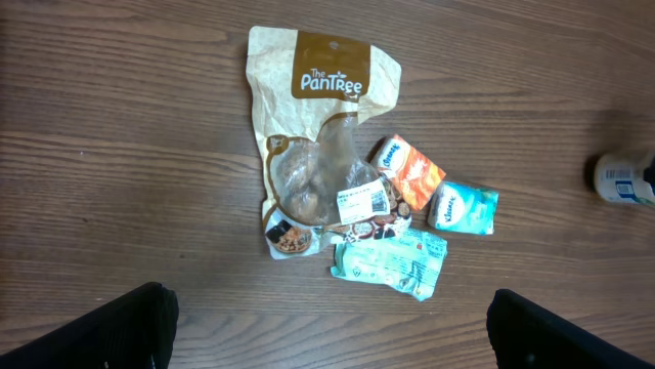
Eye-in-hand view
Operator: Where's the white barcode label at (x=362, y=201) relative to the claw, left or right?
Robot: right
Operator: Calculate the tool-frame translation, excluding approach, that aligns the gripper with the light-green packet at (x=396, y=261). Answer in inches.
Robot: 2.8 to the right, 5.9 down
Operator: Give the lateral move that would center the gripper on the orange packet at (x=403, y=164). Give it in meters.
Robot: 0.078 to the right
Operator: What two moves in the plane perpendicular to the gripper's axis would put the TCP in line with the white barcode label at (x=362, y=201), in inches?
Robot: 1.3 to the right, 3.0 down
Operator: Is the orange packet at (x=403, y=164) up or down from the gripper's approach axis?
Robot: down
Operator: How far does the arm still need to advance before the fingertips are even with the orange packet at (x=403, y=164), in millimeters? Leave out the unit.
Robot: 251
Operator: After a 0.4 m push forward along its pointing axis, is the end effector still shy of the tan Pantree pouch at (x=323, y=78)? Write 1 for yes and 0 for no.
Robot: 0
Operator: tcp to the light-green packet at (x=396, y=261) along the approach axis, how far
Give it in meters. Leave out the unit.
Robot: 0.204
